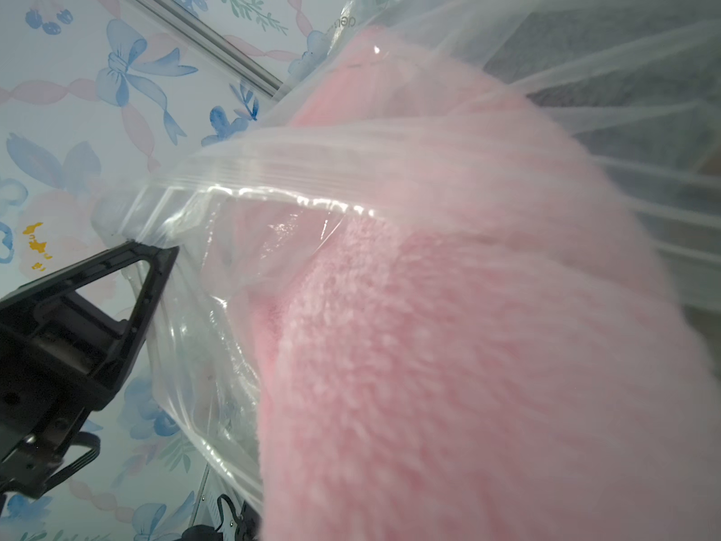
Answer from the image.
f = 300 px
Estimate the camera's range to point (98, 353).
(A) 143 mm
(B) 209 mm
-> A
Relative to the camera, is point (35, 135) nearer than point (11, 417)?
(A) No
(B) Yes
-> A
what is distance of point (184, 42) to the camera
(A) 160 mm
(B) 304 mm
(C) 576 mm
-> C
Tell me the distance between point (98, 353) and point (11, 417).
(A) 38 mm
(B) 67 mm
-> A
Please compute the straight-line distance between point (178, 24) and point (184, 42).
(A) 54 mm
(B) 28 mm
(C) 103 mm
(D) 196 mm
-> B
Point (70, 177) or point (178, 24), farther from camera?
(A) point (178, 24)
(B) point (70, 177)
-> A
